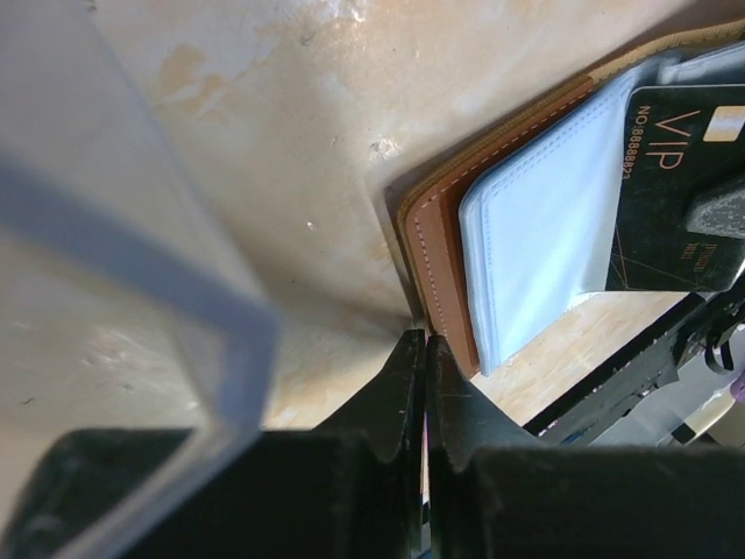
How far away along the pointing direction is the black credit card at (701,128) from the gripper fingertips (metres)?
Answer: Around 0.036 metres
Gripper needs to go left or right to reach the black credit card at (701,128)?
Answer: Right
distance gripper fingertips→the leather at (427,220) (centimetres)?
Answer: Around 4.8 centimetres
